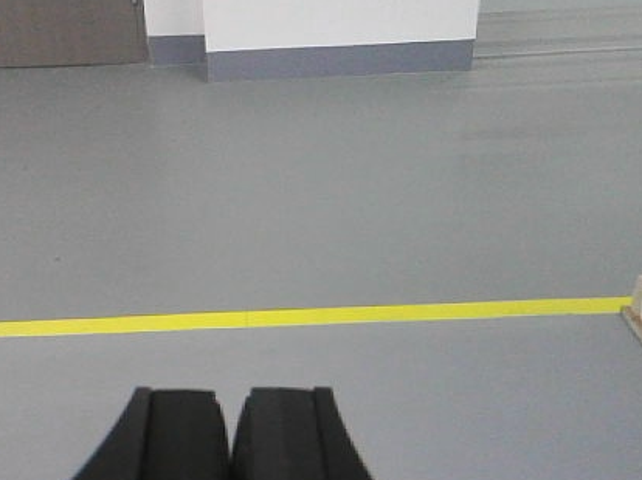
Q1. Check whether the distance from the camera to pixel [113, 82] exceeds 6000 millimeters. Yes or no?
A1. No

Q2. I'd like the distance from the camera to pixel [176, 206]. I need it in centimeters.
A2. It's roughly 198.6 centimeters from the lens.

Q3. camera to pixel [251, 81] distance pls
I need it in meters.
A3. Roughly 2.749 meters from the viewpoint.

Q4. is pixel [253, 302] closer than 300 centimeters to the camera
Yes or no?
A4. Yes

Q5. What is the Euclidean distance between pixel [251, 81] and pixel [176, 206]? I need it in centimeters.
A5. Roughly 91.3 centimeters.

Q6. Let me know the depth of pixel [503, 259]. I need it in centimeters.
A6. Looks like 178.7 centimeters.

